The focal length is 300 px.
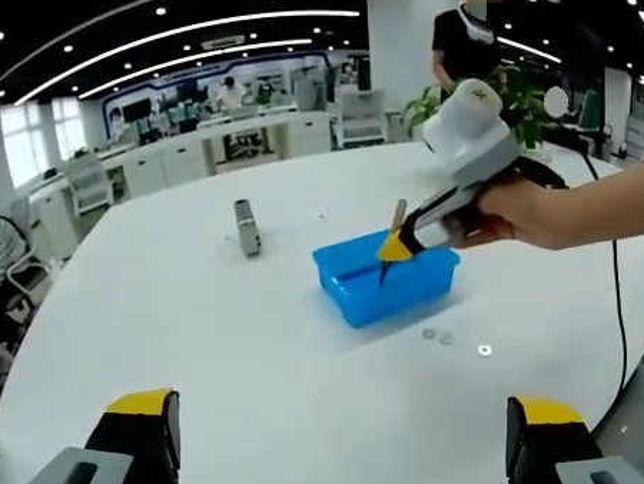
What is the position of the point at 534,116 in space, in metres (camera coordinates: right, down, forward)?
(0.494, -0.305, 0.542)

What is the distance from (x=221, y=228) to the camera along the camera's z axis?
644 mm

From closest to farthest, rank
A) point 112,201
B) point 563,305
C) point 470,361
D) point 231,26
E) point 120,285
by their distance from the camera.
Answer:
point 470,361 < point 563,305 < point 120,285 < point 112,201 < point 231,26

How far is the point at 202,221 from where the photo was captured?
2.267 feet

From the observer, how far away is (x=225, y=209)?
0.738m

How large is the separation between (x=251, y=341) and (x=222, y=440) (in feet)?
0.438

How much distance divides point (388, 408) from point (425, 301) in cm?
16.7

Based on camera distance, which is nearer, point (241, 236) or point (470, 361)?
point (470, 361)

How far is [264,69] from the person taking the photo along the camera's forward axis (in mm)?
4804

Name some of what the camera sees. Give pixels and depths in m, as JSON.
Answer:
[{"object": "table", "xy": [271, 394], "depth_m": 0.278}]

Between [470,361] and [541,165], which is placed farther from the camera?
[470,361]

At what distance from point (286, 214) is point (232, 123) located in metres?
2.616

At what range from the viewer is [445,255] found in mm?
387

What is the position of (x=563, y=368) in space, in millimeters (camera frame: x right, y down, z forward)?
(267, 141, 237)

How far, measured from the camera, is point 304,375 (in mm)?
296

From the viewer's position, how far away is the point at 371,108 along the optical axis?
2835mm

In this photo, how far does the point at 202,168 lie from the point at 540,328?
8.761ft

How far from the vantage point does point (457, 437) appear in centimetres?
20.8
